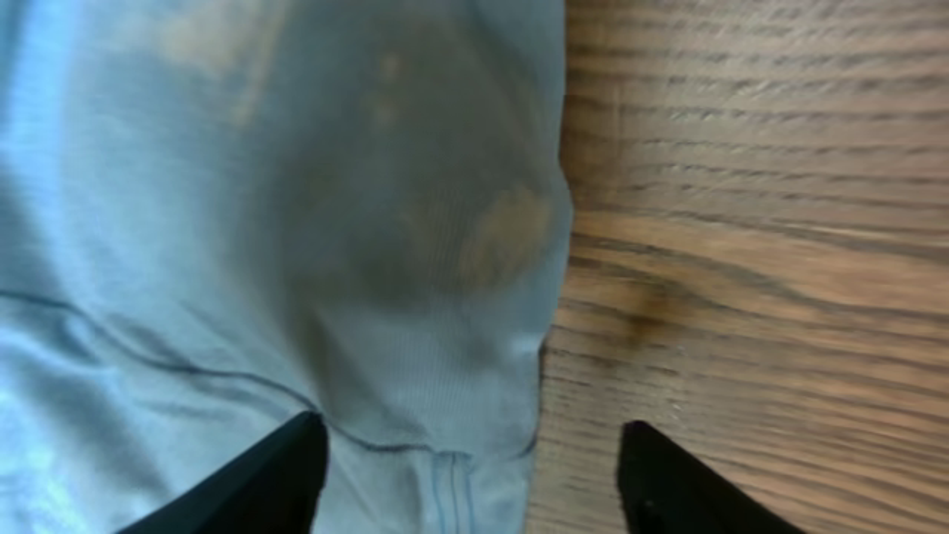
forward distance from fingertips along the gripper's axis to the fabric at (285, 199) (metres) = 0.023
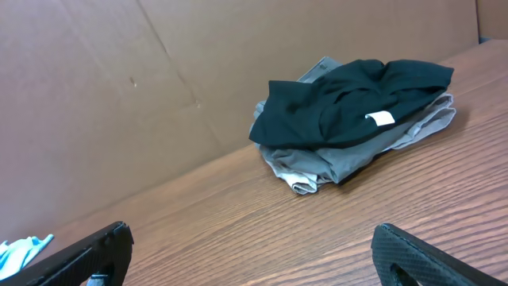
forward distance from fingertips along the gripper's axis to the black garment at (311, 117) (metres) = 0.295
